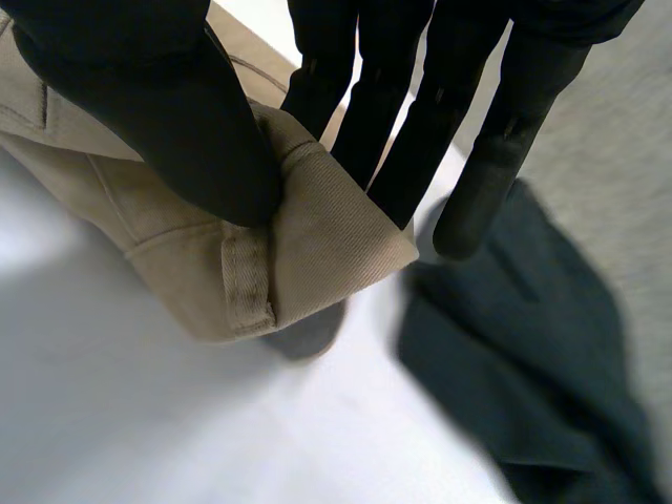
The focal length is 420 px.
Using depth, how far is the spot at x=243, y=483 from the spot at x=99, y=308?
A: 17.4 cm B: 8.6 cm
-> B
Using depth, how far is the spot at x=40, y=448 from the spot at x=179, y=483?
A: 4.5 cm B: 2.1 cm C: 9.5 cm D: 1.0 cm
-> A
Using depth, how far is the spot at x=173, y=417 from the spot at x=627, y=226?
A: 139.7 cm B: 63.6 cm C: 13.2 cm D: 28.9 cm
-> B
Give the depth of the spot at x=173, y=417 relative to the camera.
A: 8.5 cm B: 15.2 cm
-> B
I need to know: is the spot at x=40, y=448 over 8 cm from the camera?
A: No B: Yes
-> B
